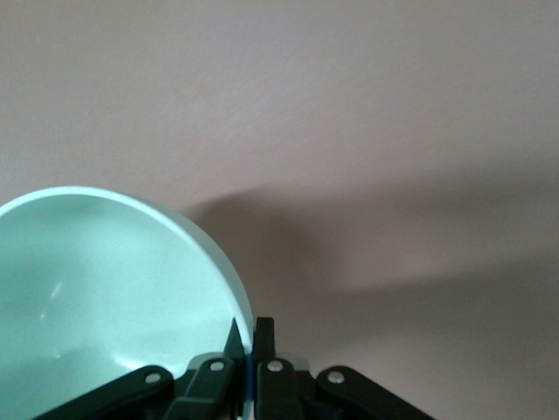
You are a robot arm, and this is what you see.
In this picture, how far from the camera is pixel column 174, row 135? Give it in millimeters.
That's 234 millimeters.

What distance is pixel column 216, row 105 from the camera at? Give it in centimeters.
Around 22.5 centimeters.

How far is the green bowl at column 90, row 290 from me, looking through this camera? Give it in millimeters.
Maybe 181 millimeters.

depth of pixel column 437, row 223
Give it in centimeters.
It's about 21.0 centimeters away.

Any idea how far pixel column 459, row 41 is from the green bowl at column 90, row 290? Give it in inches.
It comes to 9.1 inches.

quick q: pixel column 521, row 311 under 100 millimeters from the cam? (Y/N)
N

